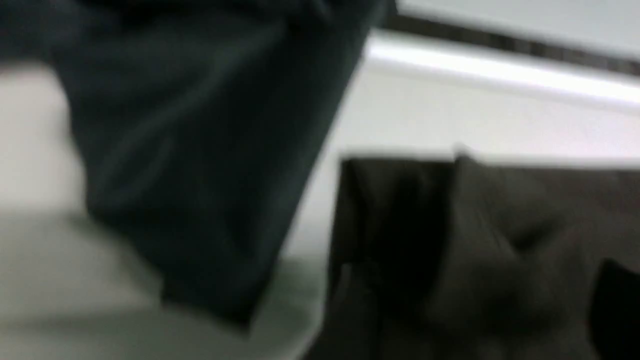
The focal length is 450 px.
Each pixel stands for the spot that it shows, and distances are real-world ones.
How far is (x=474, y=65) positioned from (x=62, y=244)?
0.472 feet

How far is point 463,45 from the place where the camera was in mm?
159

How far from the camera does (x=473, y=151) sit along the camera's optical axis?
159 mm

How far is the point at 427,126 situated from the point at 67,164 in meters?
0.113

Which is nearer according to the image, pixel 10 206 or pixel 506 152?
pixel 10 206

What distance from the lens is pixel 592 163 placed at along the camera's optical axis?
0.171 meters

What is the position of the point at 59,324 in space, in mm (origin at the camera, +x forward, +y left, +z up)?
(129, 74, -39)

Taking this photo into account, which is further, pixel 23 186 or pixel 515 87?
pixel 515 87

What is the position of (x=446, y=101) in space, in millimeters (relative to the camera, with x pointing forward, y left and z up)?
(157, -43, 29)

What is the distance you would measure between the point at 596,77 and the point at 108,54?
6.71 inches

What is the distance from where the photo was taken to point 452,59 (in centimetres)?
15.8

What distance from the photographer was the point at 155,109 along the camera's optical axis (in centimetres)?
13.4

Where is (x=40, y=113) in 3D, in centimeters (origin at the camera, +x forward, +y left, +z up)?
(12.8, 7.9, 2.0)

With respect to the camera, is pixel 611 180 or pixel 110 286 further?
pixel 611 180

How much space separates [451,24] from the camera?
6.23 inches

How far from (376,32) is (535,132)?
0.069 meters

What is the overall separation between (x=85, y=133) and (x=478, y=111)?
12.7 cm

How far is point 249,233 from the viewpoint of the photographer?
5.29 inches

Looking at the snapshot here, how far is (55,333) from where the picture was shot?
12.8cm

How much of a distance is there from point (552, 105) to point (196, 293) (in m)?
0.141

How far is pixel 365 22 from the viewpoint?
14.7 cm
